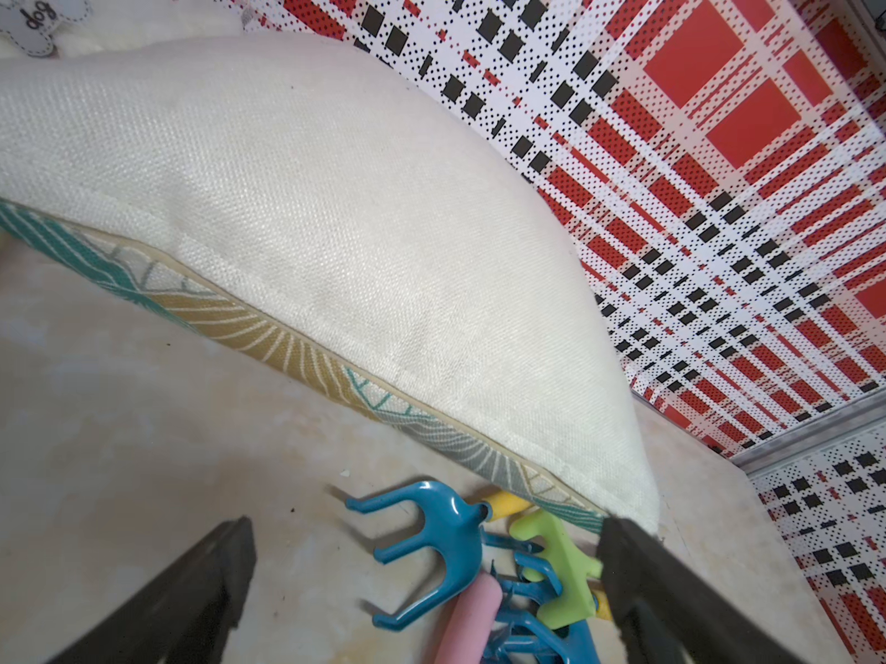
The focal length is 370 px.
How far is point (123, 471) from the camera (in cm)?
19.3
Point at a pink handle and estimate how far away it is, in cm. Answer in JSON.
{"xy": [468, 630], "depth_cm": 22.3}
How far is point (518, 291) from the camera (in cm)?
21.7
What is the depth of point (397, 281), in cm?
18.5
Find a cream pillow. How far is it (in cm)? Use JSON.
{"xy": [246, 178], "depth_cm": 15.9}
